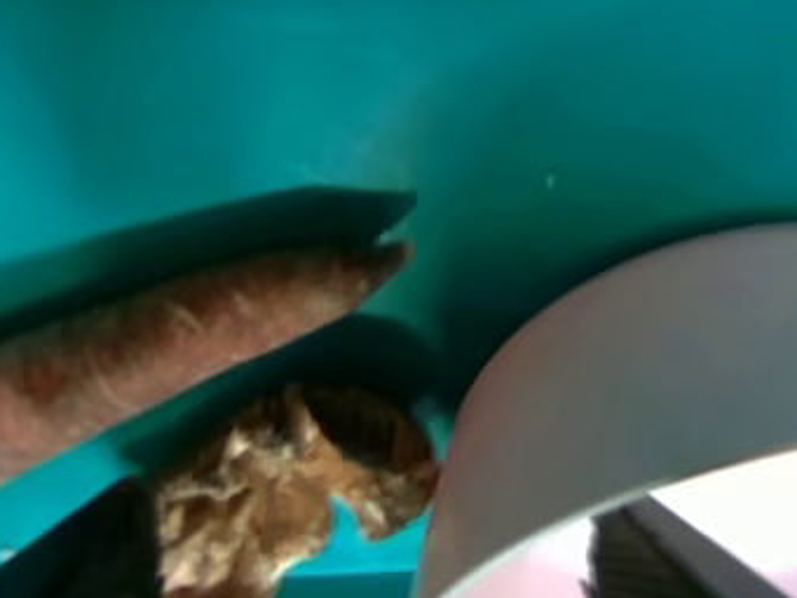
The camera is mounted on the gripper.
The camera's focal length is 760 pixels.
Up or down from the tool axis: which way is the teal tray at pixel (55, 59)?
Up

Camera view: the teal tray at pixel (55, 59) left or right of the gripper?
Left

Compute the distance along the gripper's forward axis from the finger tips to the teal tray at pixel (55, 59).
1.3 in

